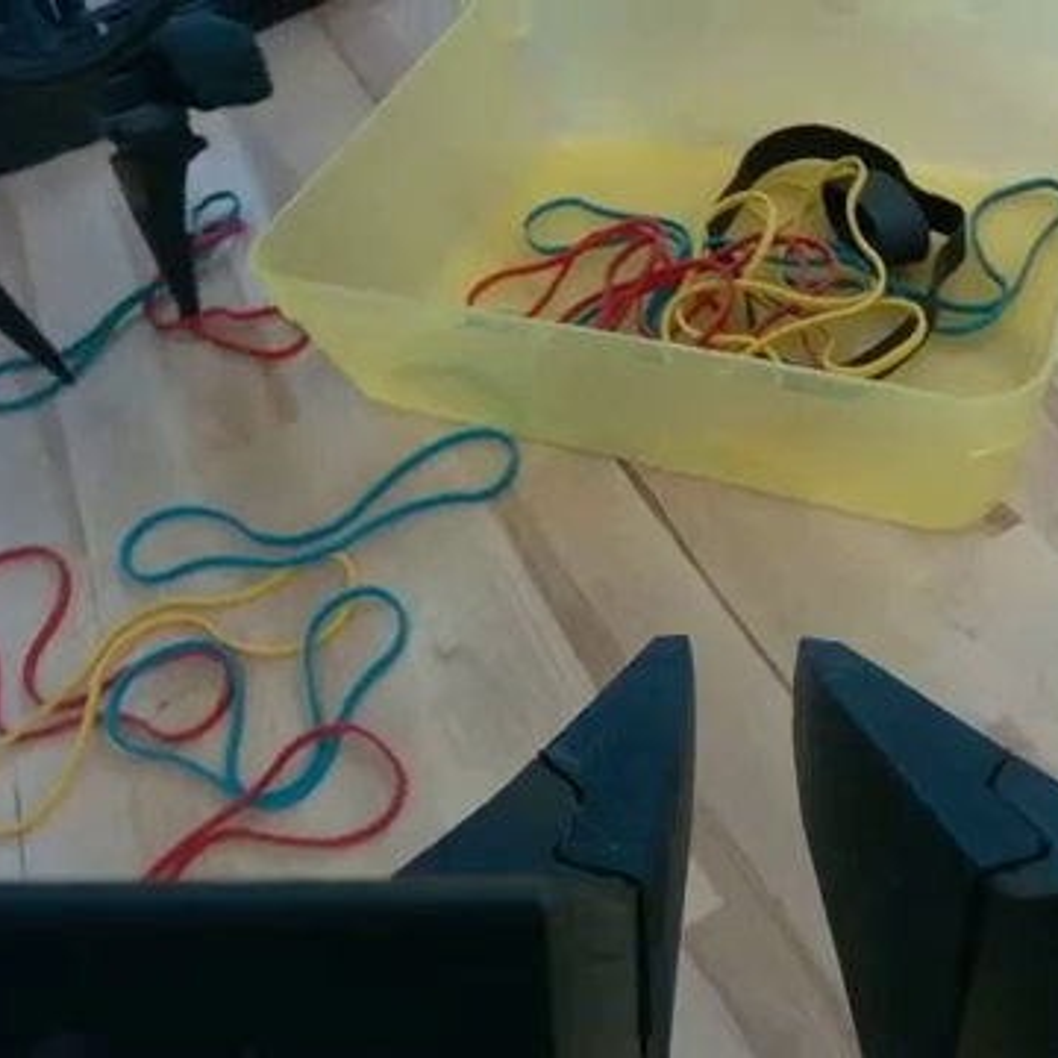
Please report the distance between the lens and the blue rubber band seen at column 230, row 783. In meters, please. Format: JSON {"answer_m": 0.275}
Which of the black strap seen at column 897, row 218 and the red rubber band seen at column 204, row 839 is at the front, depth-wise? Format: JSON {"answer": "red rubber band"}
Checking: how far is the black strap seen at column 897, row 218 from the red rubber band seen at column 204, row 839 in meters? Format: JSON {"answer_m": 0.292}
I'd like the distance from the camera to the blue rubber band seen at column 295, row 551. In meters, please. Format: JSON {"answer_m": 0.322}
